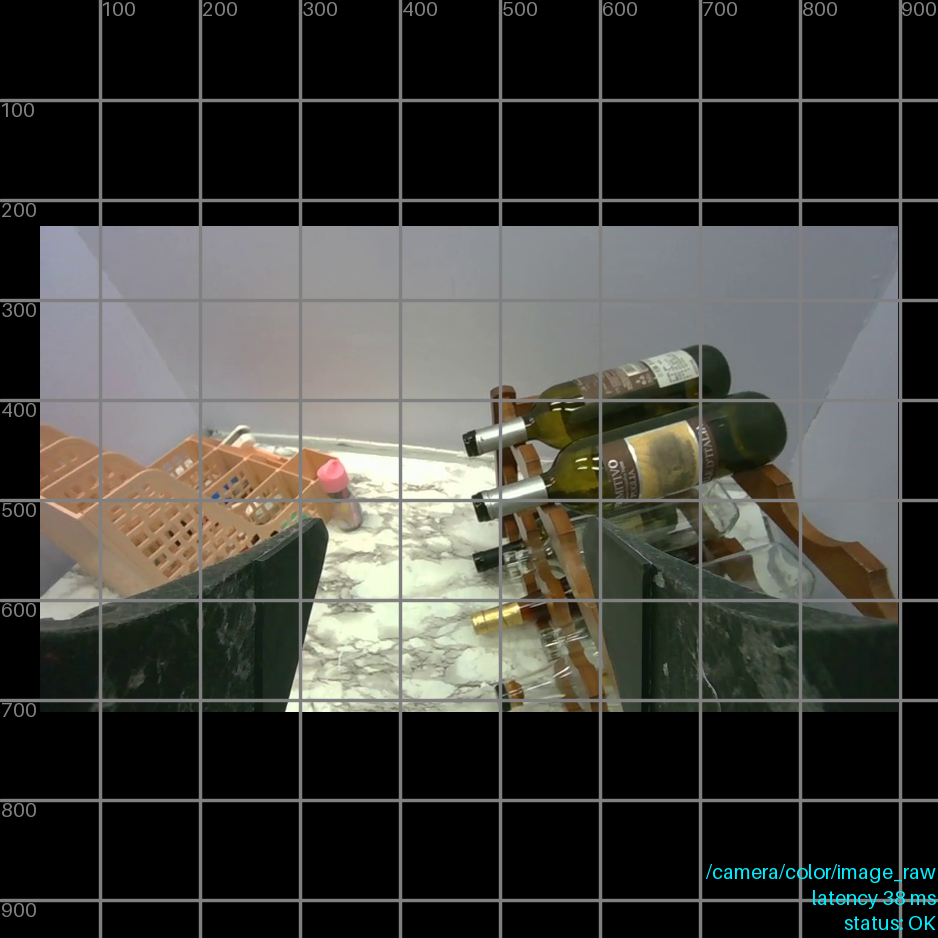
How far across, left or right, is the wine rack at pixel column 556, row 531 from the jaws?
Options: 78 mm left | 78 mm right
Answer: 78 mm right
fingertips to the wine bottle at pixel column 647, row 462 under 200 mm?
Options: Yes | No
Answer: No
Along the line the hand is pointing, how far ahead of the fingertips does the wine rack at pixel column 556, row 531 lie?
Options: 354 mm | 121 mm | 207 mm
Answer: 121 mm
